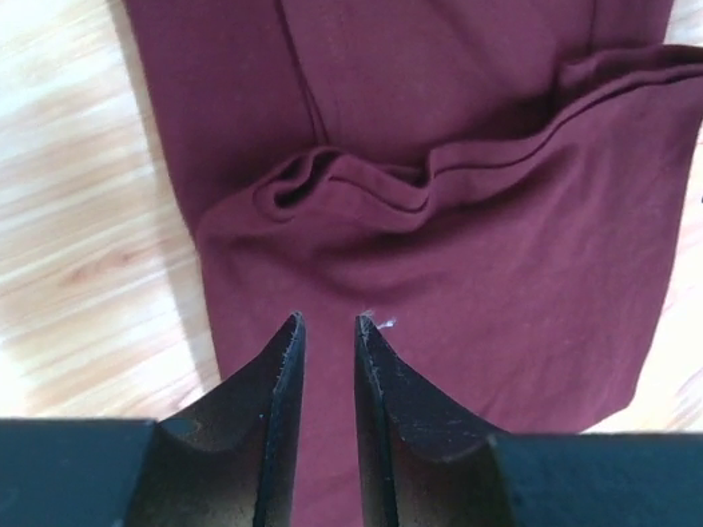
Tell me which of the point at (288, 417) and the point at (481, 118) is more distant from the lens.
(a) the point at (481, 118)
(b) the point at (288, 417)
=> (a)
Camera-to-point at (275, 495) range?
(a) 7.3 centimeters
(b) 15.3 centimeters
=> (a)
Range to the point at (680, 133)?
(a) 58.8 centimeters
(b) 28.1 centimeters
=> (b)
